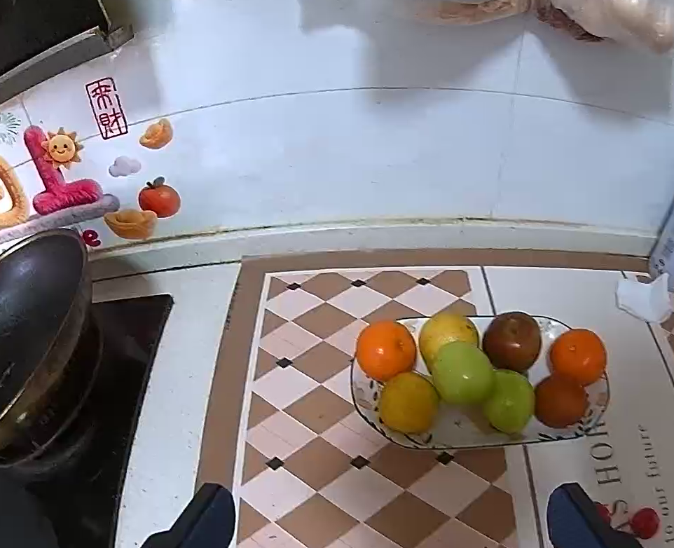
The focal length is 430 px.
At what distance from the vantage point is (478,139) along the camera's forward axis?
0.48 metres

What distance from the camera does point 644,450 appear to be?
344 mm

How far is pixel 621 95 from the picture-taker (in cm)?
40.7

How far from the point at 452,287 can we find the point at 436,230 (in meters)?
0.09

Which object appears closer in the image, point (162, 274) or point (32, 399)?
point (32, 399)

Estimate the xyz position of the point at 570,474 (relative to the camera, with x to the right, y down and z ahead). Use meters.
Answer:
(0.230, 0.190, 0.343)

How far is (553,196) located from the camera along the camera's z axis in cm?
52.8

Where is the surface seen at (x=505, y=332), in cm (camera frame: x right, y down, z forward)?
(16.7, 5.5, 40.2)

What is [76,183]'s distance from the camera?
0.52 metres

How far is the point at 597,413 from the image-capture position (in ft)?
1.18

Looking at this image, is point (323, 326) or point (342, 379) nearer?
point (342, 379)

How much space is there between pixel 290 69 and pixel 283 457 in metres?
0.41

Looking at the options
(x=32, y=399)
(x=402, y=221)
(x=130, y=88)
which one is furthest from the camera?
(x=402, y=221)

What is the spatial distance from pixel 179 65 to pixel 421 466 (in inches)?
19.53

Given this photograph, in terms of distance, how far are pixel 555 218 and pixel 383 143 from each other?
0.27 m

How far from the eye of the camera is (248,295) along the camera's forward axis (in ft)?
1.83

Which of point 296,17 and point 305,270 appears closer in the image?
point 296,17

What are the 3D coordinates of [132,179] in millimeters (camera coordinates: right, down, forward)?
(-274, -137, 525)

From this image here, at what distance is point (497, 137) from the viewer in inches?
18.84

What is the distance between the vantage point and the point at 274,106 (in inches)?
18.30

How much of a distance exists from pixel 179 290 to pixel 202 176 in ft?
0.53

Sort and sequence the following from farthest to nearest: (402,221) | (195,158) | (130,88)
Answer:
(402,221) → (195,158) → (130,88)

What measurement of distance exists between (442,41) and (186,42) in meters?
0.27
